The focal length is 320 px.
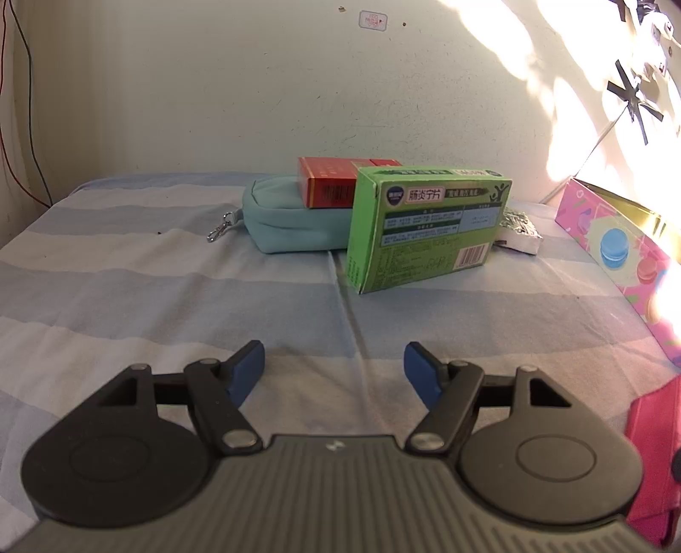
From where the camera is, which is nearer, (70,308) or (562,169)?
(70,308)

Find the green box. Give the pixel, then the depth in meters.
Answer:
(426, 230), 0.197 meters

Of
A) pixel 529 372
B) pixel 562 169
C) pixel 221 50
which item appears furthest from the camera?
pixel 562 169

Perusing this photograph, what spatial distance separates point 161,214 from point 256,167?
0.523ft

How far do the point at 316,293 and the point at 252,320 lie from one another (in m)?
0.047

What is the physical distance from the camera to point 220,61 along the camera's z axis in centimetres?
30.9

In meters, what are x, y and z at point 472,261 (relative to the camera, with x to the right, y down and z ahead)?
(0.113, -0.011, 0.243)

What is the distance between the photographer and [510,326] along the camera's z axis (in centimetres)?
19.3

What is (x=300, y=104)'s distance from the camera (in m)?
0.355

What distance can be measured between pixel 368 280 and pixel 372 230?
0.122 ft

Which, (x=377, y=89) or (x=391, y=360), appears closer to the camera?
(x=391, y=360)

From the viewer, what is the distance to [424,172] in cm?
18.6

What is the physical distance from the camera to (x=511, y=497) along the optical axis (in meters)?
0.040

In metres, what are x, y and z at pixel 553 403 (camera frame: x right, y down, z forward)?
(0.064, 0.037, 0.070)

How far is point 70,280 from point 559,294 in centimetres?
41.1

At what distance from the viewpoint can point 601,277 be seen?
260 millimetres

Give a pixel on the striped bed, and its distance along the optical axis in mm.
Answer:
[128, 272], 204 mm

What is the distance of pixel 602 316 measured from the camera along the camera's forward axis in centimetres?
20.6

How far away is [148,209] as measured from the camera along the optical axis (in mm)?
290
